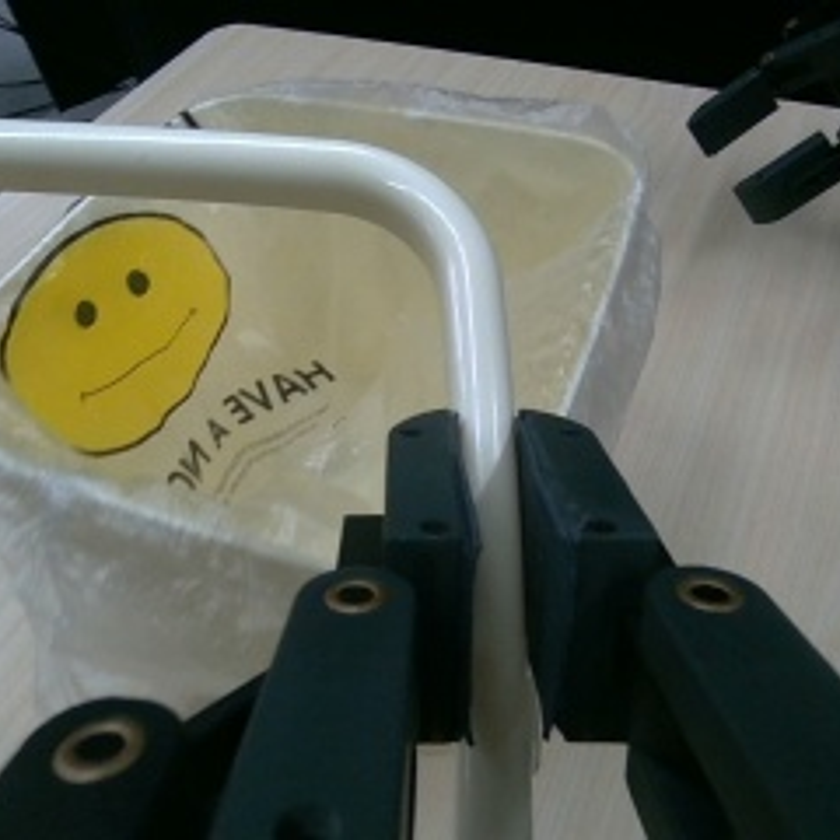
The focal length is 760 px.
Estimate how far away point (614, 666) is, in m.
0.08
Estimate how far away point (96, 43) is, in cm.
149.5
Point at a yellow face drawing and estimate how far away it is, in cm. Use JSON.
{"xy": [117, 323], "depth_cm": 23.6}
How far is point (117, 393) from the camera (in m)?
0.24
